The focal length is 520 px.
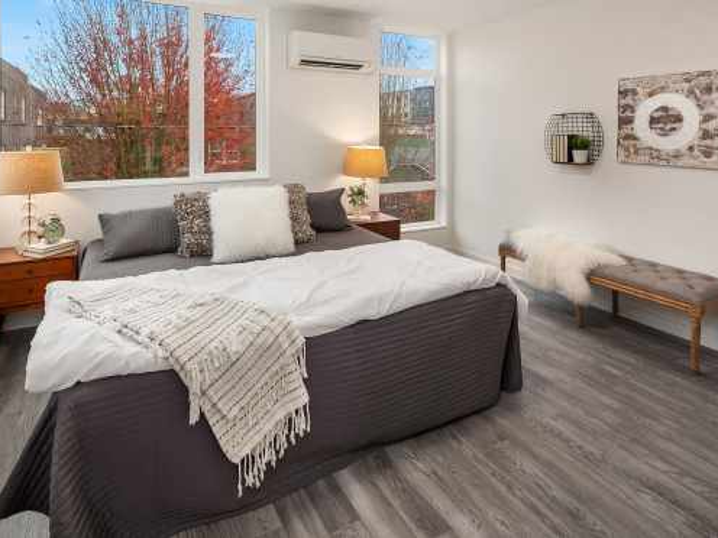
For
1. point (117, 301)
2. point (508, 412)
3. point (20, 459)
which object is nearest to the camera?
point (20, 459)

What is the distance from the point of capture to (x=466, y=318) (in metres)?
2.34

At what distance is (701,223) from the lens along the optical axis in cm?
338

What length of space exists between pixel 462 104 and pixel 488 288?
3378 mm

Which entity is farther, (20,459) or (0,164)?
(0,164)

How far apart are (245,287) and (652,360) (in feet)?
8.11

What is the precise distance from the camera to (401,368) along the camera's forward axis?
7.04ft

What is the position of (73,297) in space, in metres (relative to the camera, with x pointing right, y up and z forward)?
(-1.13, -0.11, 1.97)

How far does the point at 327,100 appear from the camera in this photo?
15.0 ft

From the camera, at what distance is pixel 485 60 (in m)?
4.96

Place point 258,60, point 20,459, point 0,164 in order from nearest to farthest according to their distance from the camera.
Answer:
point 20,459 < point 0,164 < point 258,60

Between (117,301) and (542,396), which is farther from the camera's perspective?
(542,396)

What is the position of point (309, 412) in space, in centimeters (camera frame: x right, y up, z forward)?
(-18, -53, 188)

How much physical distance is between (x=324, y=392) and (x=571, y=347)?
2.03 metres

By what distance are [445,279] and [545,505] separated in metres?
0.95

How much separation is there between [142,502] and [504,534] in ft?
3.84

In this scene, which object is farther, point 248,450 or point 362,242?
point 362,242

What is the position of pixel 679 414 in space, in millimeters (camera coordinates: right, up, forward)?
(1525, -695, 2550)

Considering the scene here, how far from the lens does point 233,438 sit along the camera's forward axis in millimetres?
1642

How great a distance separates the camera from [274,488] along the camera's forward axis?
184 centimetres

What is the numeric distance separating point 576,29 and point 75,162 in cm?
390

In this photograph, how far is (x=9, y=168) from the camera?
2969 millimetres

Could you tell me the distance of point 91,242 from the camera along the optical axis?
3482mm
